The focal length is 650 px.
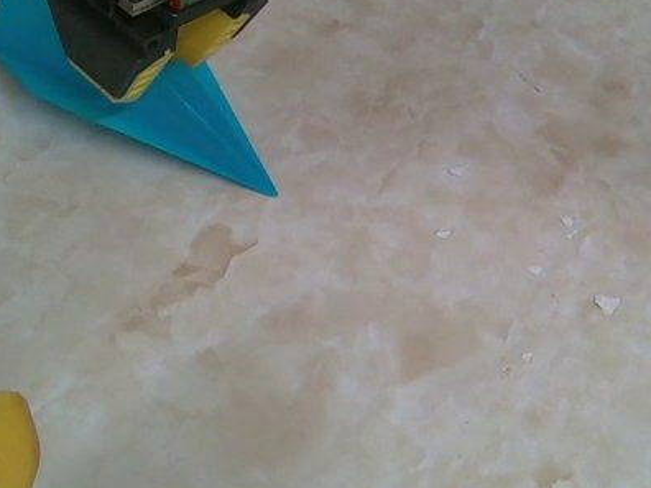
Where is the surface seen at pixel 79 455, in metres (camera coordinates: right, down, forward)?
(-0.099, 0.085, 0.271)

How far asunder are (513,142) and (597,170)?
0.190 feet

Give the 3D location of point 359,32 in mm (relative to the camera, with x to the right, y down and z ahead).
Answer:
(25, -155, 464)

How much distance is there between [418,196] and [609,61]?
0.763ft

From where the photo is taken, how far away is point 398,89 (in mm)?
433

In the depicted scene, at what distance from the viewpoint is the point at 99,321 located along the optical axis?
0.31m

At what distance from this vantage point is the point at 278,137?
0.39 metres

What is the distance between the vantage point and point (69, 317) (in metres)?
0.30

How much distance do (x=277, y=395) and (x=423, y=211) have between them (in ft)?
0.46

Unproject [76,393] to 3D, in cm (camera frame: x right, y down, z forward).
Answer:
(-10.6, 6.4, 28.5)

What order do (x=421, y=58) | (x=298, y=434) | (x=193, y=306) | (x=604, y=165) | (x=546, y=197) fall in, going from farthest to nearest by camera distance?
(x=421, y=58) > (x=604, y=165) > (x=546, y=197) > (x=193, y=306) > (x=298, y=434)

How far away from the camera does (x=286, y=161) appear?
1.245 ft

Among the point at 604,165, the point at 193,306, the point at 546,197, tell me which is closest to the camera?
the point at 193,306

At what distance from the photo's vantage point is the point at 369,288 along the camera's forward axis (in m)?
0.34

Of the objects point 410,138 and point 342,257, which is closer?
point 342,257

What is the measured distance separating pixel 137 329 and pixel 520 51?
34.7 cm

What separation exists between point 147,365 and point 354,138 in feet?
0.61

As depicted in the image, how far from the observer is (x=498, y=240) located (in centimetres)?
36.9

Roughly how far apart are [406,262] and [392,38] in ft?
0.65

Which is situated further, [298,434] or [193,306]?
[193,306]

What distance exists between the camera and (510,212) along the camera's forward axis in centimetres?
38.2

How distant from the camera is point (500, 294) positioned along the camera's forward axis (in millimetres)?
347

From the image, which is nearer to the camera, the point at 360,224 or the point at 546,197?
the point at 360,224
